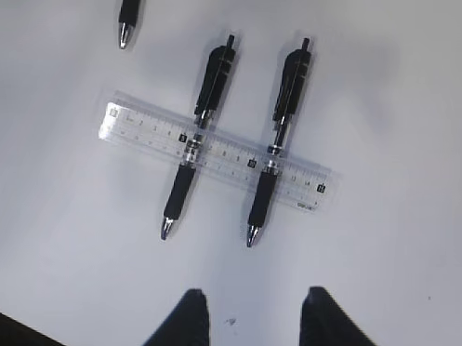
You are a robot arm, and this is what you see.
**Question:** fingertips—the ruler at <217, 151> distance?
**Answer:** roughly 20.3 centimeters

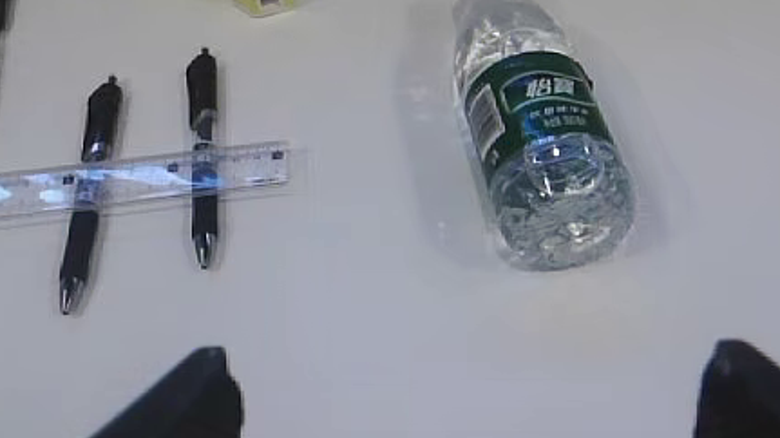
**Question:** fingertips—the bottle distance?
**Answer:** roughly 25.4 centimeters

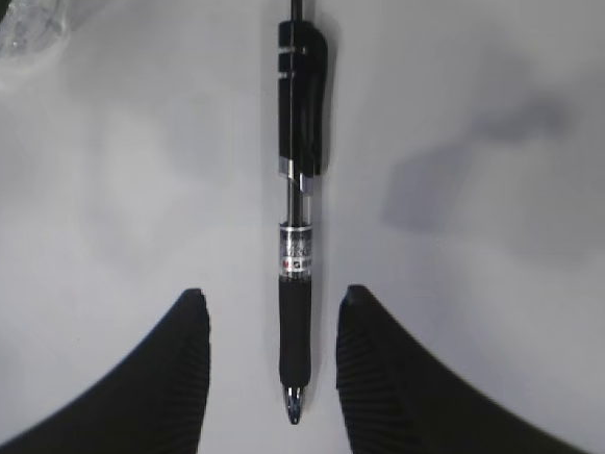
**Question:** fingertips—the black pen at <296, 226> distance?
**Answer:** roughly 5.5 centimeters

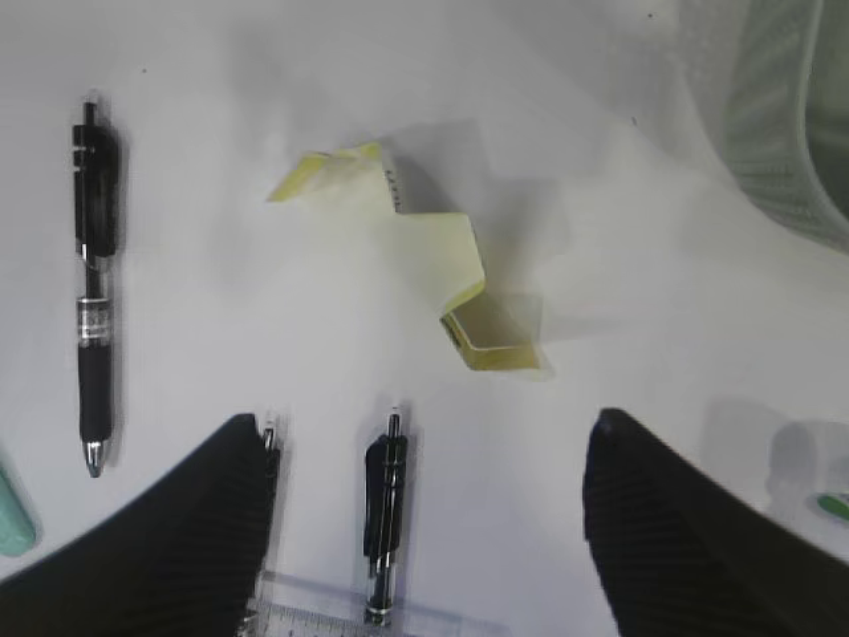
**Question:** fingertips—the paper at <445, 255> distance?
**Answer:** roughly 13.1 centimeters

